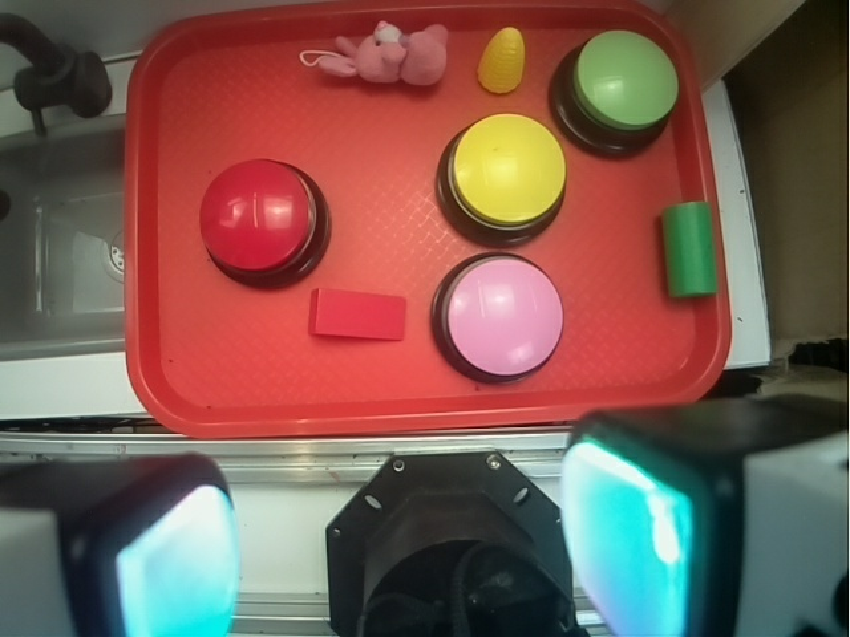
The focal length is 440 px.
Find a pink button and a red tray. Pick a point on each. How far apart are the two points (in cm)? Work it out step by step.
Pink button: at (501, 315), depth ≈ 28.2 cm
Red tray: at (158, 385), depth ≈ 30.0 cm
Difference across the image ≈ 23.9 cm
Depth difference = 30.0 - 28.2 = 1.8 cm
Straight-line distance = sqrt(difference across the image^2 + depth difference^2) = sqrt(23.9^2 + 1.8^2) = 24.0 cm
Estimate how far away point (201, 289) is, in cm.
31.0
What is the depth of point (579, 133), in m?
0.305
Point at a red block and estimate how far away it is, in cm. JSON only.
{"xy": [356, 315], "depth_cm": 30.0}
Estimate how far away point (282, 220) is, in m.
0.284
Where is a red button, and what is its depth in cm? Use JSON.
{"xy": [262, 220], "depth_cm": 28.2}
